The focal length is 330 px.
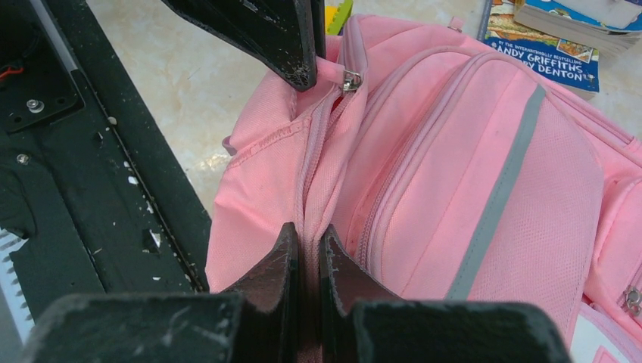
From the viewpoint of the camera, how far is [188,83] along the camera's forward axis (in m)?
0.347

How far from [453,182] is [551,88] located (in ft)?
0.502

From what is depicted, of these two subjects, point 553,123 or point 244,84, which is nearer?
point 553,123

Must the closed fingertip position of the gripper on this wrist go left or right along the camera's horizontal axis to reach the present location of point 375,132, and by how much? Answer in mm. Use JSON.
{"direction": "right", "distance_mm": 33}

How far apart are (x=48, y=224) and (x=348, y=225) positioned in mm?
281

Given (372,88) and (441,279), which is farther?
(372,88)

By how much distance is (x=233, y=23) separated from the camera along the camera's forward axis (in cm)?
14.8

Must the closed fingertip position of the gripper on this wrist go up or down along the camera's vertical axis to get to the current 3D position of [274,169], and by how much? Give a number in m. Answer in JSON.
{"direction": "up", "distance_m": 0.027}

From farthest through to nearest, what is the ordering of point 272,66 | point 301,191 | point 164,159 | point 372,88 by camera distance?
point 164,159 → point 372,88 → point 272,66 → point 301,191

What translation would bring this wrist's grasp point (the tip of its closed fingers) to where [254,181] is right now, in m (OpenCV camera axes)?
(-0.028, -0.021, 0.007)

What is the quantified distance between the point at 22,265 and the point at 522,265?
370 millimetres

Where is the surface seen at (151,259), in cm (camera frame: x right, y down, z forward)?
(-14.8, 6.6, 28.4)

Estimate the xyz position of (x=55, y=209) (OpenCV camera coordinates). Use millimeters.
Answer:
(-236, 22, 287)

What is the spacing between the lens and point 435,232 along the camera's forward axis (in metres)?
0.155

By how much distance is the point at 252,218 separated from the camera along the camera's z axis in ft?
0.498

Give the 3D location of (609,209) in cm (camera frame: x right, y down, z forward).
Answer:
(20.8, 1.9, 23.3)

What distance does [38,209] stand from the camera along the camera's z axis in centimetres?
28.5

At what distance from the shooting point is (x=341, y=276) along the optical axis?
0.086 m

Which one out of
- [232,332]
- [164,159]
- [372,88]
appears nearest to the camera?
[232,332]

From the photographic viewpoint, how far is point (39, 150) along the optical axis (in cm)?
30.4

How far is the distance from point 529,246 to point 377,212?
0.320 feet

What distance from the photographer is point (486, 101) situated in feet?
0.647

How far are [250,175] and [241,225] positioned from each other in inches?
0.96

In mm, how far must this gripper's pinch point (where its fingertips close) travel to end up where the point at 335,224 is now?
10

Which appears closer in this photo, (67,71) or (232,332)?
(232,332)

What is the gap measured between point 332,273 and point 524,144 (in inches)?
6.65

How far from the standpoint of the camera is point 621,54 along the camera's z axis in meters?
0.407
